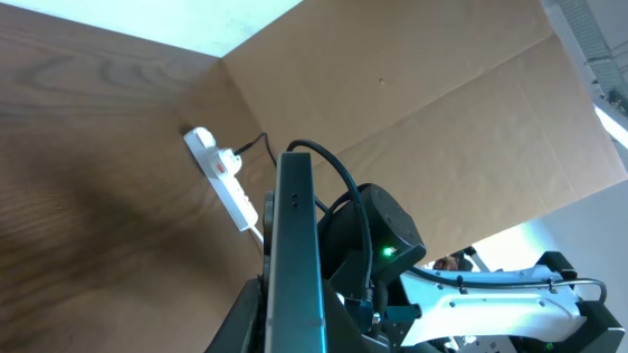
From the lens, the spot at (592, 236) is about 283.3 centimeters away.
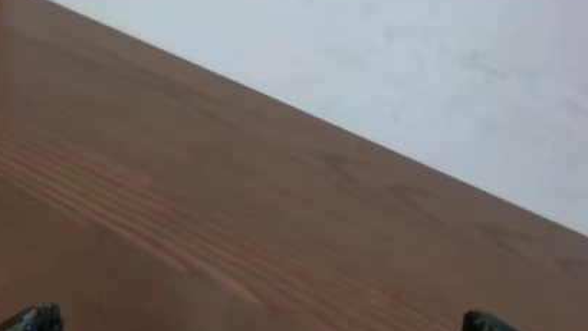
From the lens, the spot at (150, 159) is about 41.2 centimeters away.
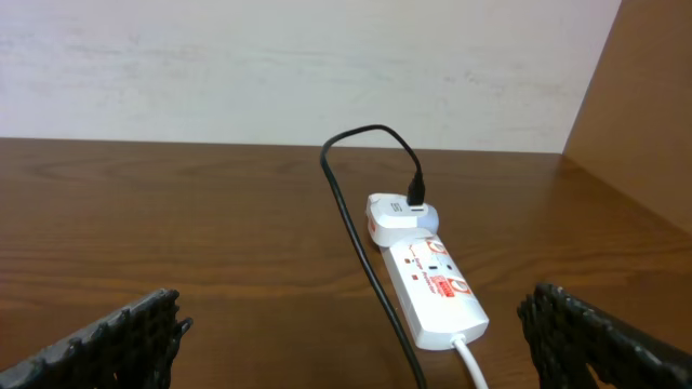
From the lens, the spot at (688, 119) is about 48.6 centimeters away.
